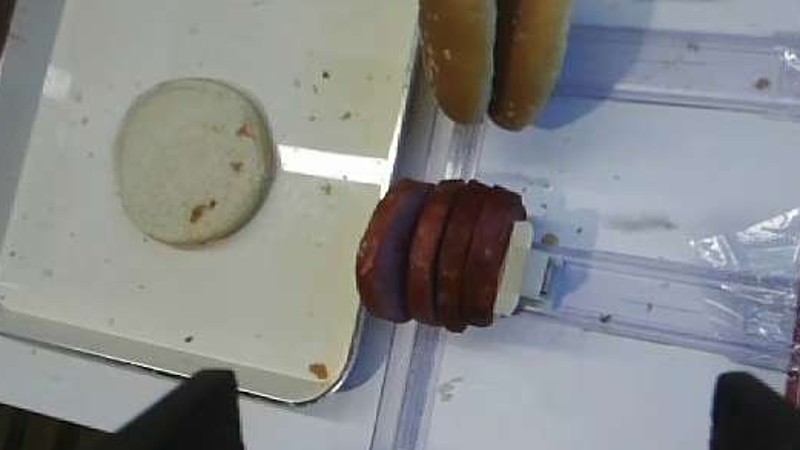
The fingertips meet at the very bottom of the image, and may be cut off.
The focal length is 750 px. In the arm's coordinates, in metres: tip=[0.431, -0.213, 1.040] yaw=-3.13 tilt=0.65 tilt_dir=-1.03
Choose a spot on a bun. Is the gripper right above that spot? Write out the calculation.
Bun: pixel (458, 5)
Spot straight below the gripper: (655, 379)
Error right in the image: about -0.053 m
Error up in the image: about 0.137 m
Image right, in the arm's axes = (cos(yaw), sin(yaw)) = (cos(-3.13), sin(-3.13)) = (-1.000, -0.012)
Image up, in the arm's axes = (-sin(yaw), cos(yaw)) = (0.012, -1.000)
Move = error right * image right + error up * image up = -0.053 * (-1.000, -0.012) + 0.137 * (0.012, -1.000) = (0.055, -0.136) m
Target = tip + move = (0.431, -0.213) + (0.055, -0.136) = (0.486, -0.349) m
Distance to move = sqrt(0.055^2 + (-0.136)^2) = 0.147 m
Lined up (within 0.02 m)? 0.147 >= 0.02, so no
